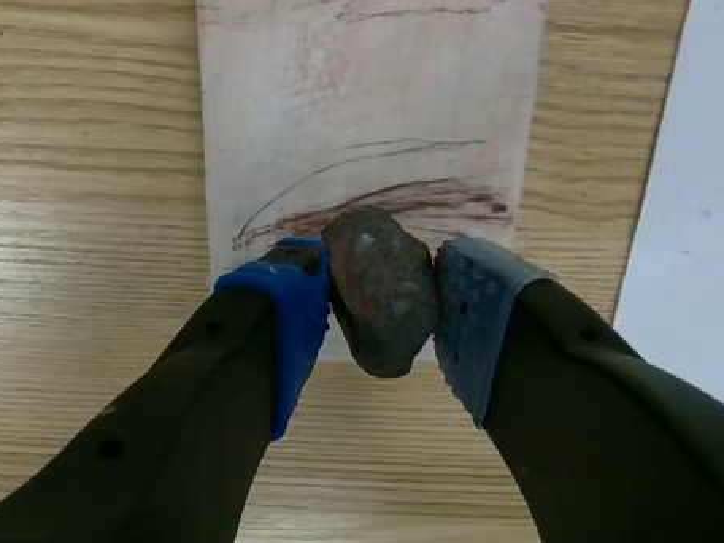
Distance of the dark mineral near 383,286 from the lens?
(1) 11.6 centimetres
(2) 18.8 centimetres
(1) 11.6 centimetres
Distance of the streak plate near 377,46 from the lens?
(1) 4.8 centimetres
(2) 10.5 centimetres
(2) 10.5 centimetres
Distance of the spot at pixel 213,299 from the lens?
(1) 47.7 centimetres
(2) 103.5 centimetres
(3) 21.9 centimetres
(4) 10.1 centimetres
(4) 10.1 centimetres
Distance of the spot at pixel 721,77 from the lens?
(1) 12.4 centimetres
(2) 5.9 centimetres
(1) 12.4 centimetres
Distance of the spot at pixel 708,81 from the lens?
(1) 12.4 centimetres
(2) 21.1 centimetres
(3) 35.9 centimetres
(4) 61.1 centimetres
(1) 12.4 centimetres
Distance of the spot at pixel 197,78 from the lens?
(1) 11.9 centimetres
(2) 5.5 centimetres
(1) 11.9 centimetres
